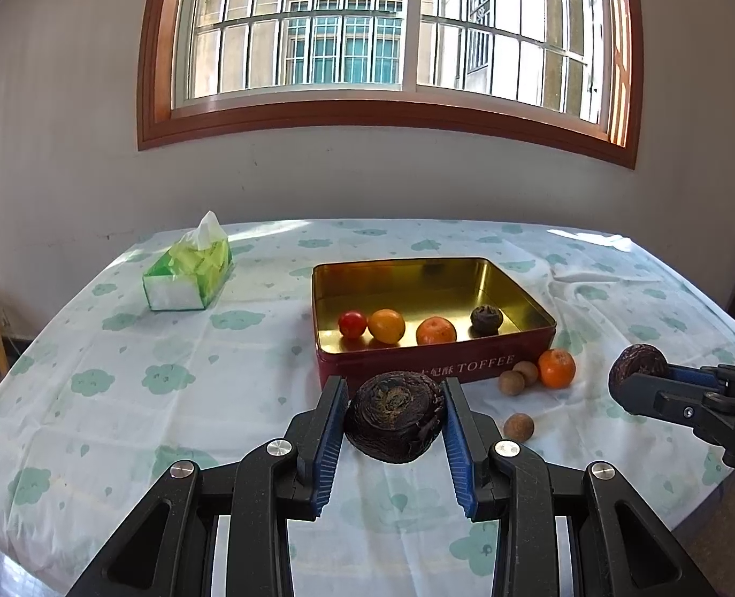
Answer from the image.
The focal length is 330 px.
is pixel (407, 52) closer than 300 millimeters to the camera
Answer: No.
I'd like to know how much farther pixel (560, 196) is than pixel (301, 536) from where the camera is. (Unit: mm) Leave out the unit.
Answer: 662
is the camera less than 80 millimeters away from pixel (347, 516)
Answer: No.
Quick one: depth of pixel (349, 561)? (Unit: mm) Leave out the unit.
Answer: 152
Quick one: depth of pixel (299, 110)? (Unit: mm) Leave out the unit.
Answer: 699
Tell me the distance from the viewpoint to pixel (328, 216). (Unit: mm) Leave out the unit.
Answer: 841
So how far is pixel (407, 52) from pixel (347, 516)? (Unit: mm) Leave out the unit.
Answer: 988
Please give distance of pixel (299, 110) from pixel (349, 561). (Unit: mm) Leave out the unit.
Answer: 839
